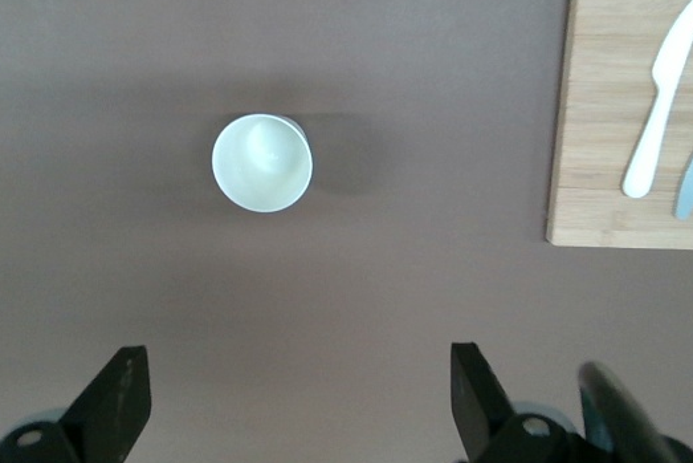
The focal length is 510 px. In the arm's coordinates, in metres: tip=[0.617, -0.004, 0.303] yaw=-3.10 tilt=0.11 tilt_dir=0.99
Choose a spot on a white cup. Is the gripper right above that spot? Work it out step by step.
White cup: pixel (260, 153)
Spot straight below the gripper: (339, 161)
Offset right in the image ≈ -0.071 m
Offset up in the image ≈ 0.009 m
Image right, in the arm's axes = (cos(yaw), sin(yaw)) = (cos(-3.10), sin(-3.10)) = (-0.999, -0.042)
Image up, in the arm's axes = (-sin(yaw), cos(yaw)) = (0.042, -0.999)
Move = offset right · image right + offset up · image up = -0.071 · (-0.999, -0.042) + 0.009 · (0.042, -0.999) = (0.071, -0.006) m
Goal = tip + move = (0.617, -0.004) + (0.071, -0.006) = (0.688, -0.010) m
Distance to move = √(0.071² + (-0.006)²) = 0.071 m
Lined up (within 0.02 m)? 0.071 ≥ 0.02, so no
